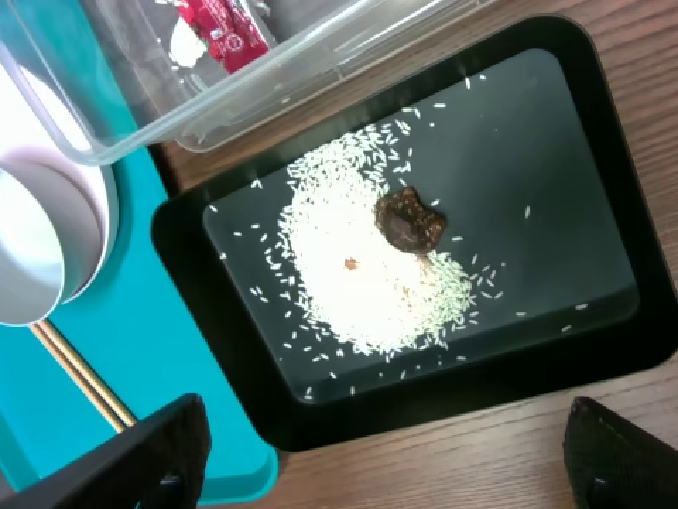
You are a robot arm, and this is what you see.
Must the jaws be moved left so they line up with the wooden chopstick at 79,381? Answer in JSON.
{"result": true}

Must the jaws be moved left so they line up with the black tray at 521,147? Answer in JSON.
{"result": false}

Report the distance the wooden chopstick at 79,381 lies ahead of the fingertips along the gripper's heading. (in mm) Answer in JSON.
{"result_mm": 232}

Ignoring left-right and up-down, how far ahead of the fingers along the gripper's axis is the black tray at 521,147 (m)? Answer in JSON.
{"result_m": 0.188}

